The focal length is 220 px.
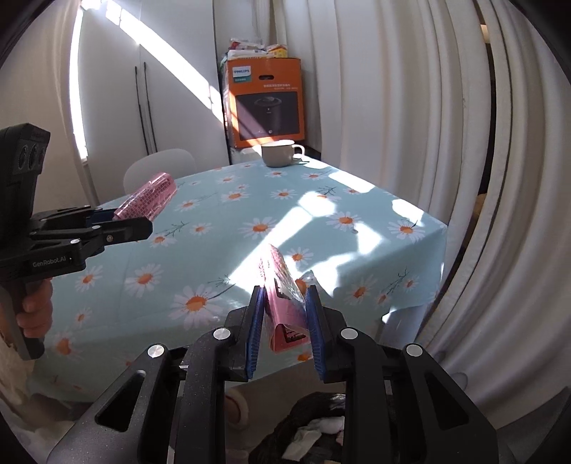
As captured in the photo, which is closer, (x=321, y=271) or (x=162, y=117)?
(x=321, y=271)

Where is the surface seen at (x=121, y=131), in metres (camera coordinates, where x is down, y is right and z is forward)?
(-0.680, -1.012, 0.998)

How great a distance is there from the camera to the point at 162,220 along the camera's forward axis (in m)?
0.40

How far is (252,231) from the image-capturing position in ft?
1.07

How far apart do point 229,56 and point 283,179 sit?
1047 millimetres

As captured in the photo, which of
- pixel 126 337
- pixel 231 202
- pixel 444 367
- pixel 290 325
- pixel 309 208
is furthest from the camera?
pixel 444 367

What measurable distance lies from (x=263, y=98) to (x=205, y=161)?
1.880 ft

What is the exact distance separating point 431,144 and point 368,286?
1.759 ft

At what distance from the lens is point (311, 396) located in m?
0.33

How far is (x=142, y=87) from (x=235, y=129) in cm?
71.2

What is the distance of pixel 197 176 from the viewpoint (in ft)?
2.11

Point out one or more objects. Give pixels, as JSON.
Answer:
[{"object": "white chair", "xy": [161, 168]}]

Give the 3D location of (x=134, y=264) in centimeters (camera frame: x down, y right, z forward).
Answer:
(3.8, -22.1, 27.7)

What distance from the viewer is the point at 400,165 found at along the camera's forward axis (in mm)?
693

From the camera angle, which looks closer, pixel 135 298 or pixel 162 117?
pixel 135 298

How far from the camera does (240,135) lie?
3.626 feet

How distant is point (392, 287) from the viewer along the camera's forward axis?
1.004 ft

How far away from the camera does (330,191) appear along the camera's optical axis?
43.3cm
